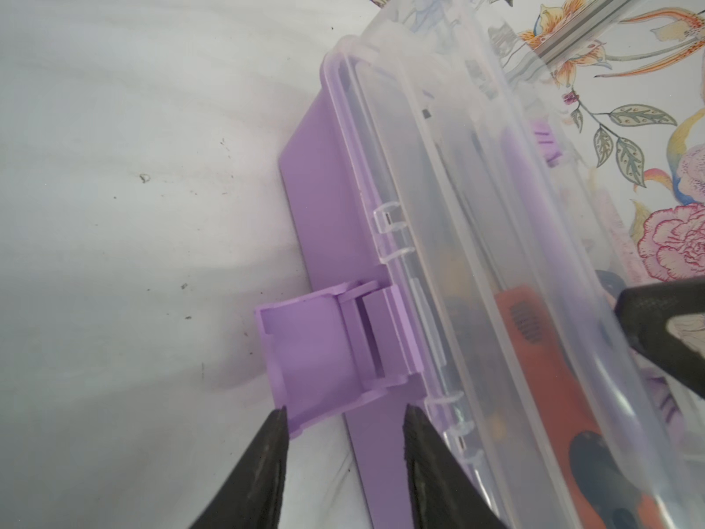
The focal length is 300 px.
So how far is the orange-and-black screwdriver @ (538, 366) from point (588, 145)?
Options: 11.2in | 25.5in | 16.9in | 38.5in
25.5in
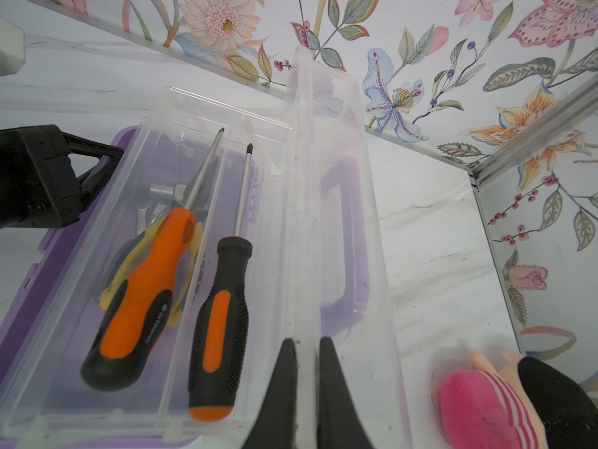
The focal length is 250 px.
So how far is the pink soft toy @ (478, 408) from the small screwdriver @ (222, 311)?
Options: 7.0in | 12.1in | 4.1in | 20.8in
12.1in
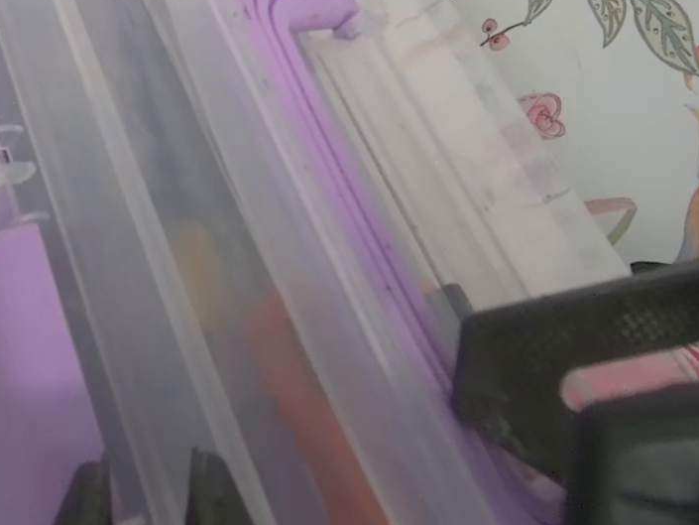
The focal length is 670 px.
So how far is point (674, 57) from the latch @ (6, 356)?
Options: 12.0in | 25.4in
25.4in
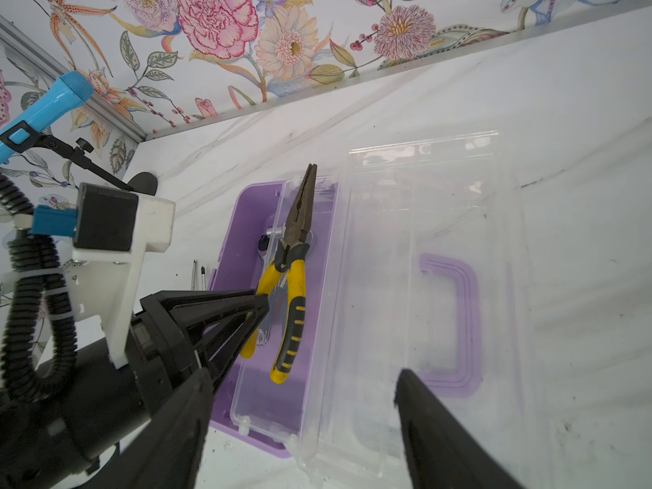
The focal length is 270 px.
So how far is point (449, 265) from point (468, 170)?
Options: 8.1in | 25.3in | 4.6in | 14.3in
4.6in
